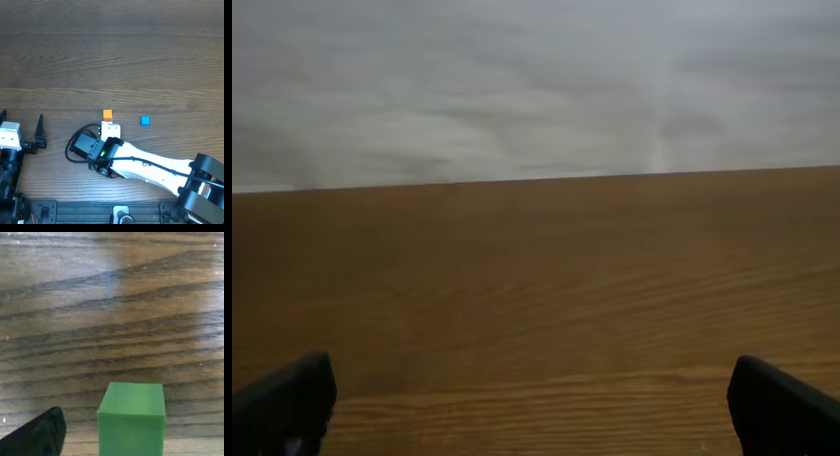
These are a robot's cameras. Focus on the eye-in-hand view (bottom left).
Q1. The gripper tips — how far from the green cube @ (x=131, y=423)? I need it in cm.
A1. 2

